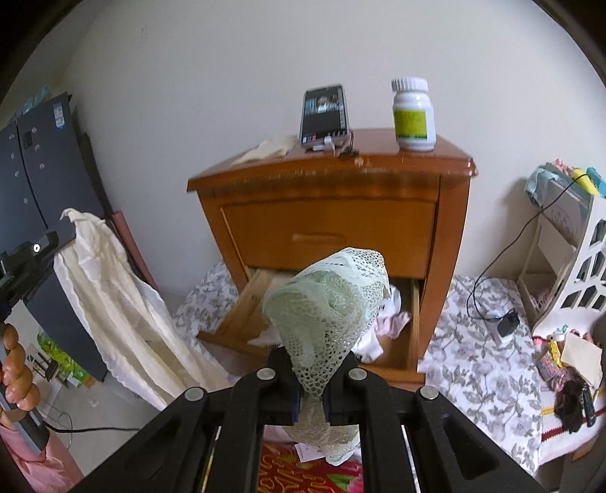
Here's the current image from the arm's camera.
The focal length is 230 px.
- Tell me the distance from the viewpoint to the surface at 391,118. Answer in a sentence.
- In this image, the depth of the surface at 391,118 is roughly 51.8 cm.
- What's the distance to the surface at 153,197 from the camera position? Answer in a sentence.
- The range from the camera to the surface at 153,197 is 101.3 cm.
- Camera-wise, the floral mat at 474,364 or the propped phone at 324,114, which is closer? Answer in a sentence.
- When the floral mat at 474,364 and the propped phone at 324,114 are compared by distance to the camera, the closer is the propped phone.
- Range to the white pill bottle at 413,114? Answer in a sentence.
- The white pill bottle at 413,114 lies at roughly 22.5 cm from the camera.
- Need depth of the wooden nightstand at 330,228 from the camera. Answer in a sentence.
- The wooden nightstand at 330,228 lies at roughly 38.1 cm from the camera.
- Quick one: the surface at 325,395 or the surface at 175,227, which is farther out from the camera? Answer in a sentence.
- From the camera's viewpoint, the farther of the surface at 175,227 and the surface at 325,395 is the surface at 175,227.
